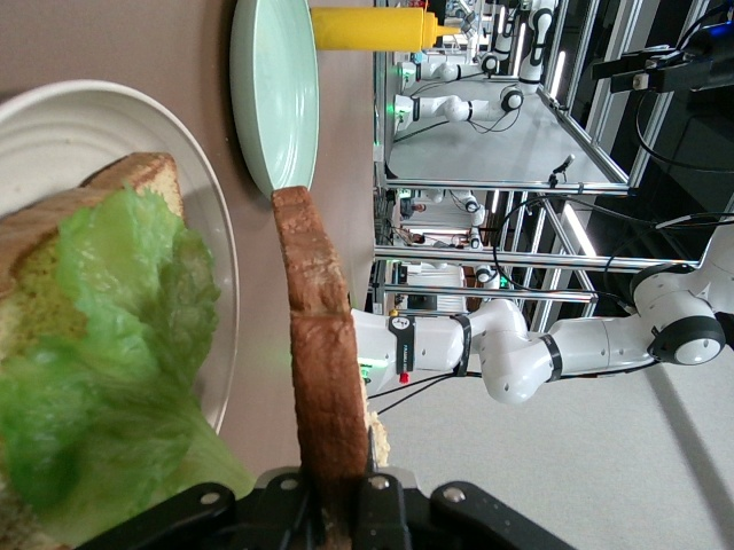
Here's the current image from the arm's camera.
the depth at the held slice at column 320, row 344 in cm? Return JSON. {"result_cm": 11.1}
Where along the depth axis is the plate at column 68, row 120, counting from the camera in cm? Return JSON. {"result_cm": 16.2}
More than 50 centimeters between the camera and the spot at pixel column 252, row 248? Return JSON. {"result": false}
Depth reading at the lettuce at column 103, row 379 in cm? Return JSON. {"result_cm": 13.9}
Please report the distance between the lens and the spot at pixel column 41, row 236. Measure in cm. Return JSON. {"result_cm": 13.2}
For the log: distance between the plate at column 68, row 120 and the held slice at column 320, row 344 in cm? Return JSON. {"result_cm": 13.4}
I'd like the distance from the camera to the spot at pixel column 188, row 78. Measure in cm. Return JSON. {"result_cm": 26.6}
